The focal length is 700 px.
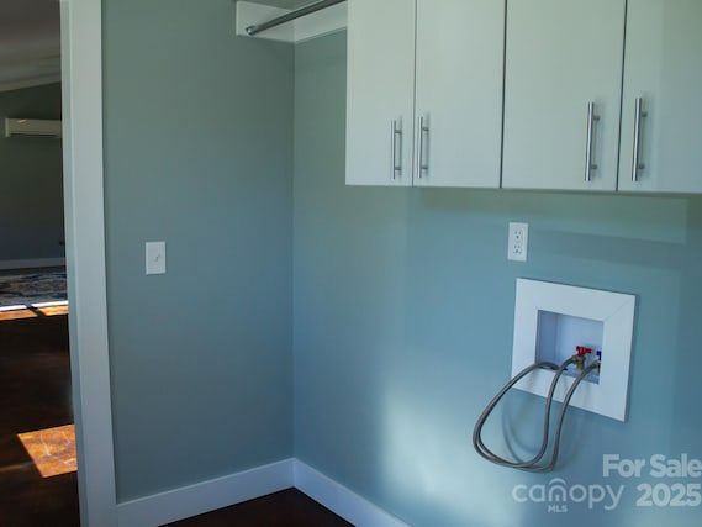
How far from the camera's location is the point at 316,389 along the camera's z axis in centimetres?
315

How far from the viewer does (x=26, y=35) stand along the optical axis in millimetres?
5743

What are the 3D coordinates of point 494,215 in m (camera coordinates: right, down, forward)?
(0.46, -0.16, 2.28)

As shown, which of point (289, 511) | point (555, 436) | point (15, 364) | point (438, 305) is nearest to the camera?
point (555, 436)

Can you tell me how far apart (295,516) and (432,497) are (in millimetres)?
719

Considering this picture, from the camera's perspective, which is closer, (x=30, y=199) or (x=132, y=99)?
(x=132, y=99)

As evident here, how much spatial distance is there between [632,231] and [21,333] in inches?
234

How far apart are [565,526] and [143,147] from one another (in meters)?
2.00

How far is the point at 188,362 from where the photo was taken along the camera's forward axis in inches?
116

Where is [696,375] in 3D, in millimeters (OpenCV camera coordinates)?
(861, 280, 1775)

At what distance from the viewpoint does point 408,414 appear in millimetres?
2664

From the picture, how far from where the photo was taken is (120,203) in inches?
106

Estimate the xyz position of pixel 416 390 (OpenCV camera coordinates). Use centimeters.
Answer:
(24, 47, 263)

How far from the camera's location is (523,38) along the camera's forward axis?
174cm

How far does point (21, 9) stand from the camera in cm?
463

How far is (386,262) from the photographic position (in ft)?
8.94

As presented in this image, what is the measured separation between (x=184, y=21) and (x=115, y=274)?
104cm

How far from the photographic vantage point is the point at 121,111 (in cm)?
266

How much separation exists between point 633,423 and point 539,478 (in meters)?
0.40

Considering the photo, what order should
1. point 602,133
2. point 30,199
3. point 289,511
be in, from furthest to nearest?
point 30,199 > point 289,511 > point 602,133

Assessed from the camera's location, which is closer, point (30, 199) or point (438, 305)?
point (438, 305)

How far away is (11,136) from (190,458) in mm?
9173
